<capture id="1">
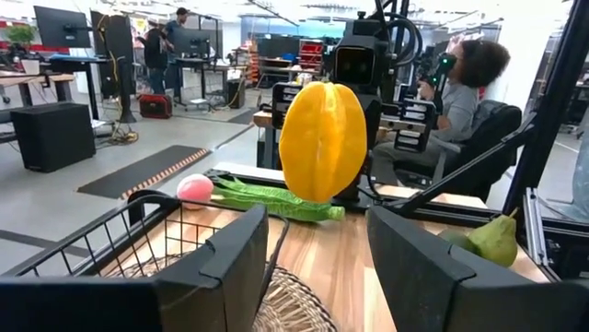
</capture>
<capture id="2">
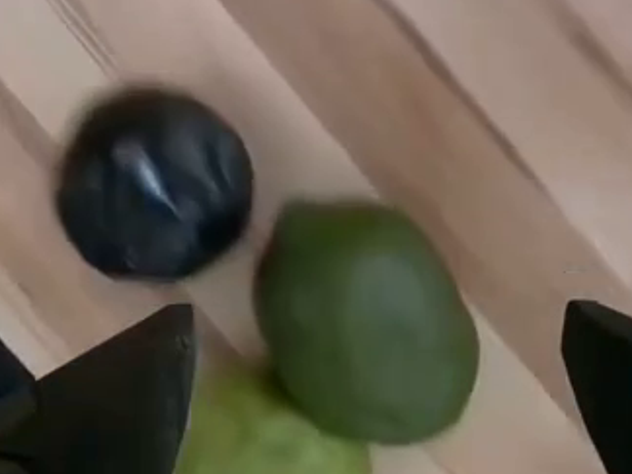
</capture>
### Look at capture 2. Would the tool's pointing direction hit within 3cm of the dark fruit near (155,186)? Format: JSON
{"value": false}

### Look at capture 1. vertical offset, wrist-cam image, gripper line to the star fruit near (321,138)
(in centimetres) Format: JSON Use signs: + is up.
{"up_cm": 1.4}

